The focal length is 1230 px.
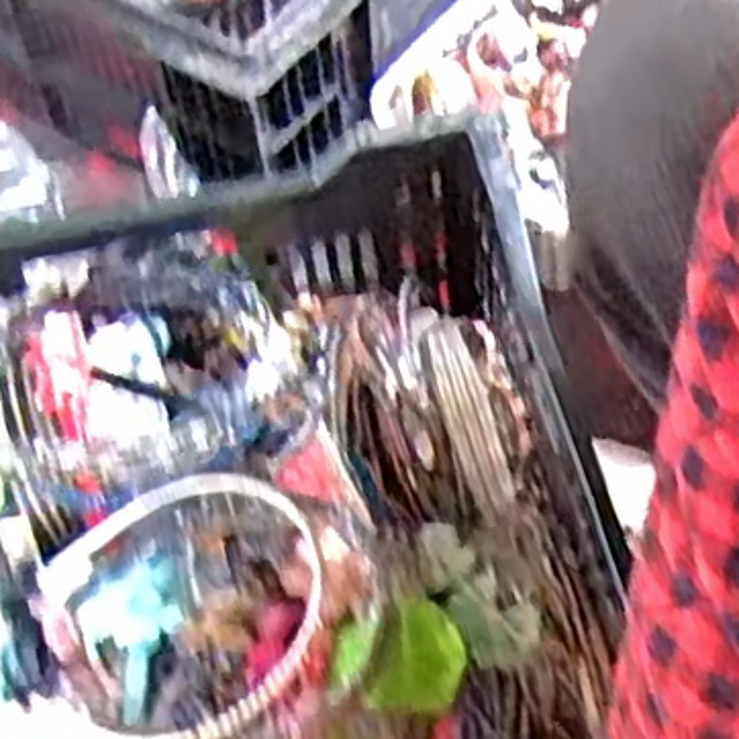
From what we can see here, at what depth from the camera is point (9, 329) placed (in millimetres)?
650

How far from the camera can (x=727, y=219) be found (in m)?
0.287

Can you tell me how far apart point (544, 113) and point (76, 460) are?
40.2cm

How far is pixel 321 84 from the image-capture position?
804 millimetres

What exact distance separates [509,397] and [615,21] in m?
0.290

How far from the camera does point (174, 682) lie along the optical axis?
0.538 meters

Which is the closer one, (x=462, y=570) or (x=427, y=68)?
(x=462, y=570)

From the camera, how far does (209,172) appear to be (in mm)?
835

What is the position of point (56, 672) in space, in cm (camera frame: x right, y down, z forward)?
(-13.4, 13.0, 55.7)

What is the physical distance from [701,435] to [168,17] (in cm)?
55.8

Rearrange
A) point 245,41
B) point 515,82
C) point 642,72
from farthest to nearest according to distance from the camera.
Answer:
point 515,82, point 245,41, point 642,72

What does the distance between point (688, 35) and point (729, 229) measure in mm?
94

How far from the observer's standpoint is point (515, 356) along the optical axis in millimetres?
648

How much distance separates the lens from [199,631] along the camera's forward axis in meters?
0.532

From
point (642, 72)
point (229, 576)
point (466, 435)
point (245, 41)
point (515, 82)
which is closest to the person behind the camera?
point (642, 72)

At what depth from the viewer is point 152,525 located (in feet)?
1.926

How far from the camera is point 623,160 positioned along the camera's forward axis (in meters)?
0.375

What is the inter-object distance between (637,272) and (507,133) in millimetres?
430

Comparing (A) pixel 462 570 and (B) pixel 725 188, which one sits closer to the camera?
(B) pixel 725 188

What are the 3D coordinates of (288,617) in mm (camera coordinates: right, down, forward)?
(-36, 111, 570)

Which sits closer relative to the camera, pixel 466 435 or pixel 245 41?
pixel 466 435

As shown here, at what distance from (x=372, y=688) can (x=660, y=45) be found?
292mm

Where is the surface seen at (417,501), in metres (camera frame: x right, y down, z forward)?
(0.026, 0.069, 0.655)
